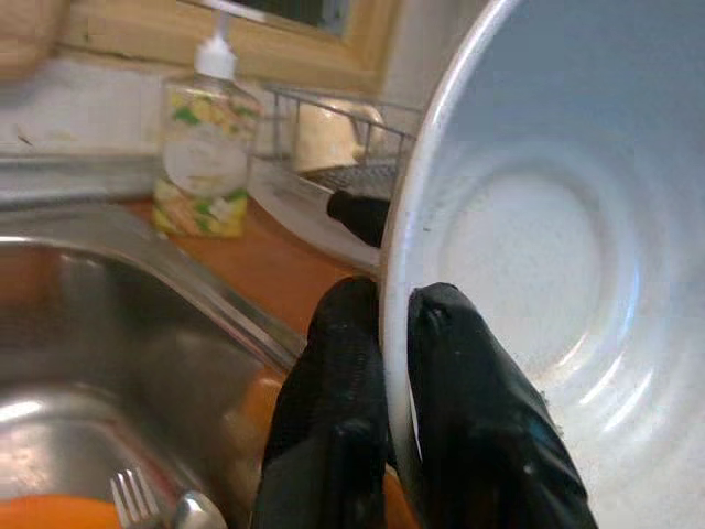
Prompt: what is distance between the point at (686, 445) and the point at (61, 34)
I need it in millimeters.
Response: 470

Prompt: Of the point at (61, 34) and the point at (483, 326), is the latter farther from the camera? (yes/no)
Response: No

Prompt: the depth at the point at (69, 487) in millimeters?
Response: 304

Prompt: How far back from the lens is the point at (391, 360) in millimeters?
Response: 69

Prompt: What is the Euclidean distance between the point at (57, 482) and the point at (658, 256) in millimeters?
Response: 375

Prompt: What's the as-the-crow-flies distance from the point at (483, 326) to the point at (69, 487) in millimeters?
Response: 347

